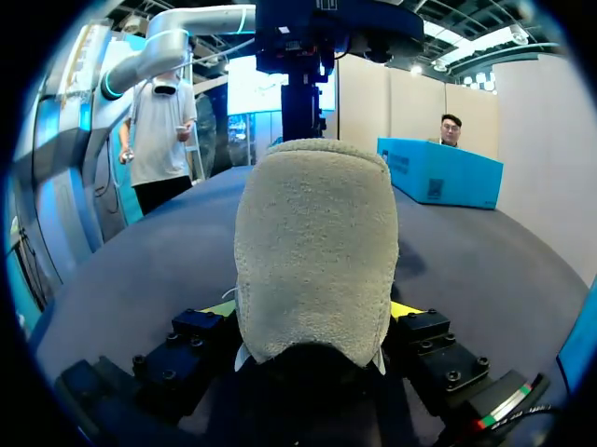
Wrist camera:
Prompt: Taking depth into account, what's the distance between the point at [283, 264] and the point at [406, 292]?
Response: 142 millimetres

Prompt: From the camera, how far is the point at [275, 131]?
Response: 1976 millimetres

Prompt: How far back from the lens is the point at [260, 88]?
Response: 1468 millimetres

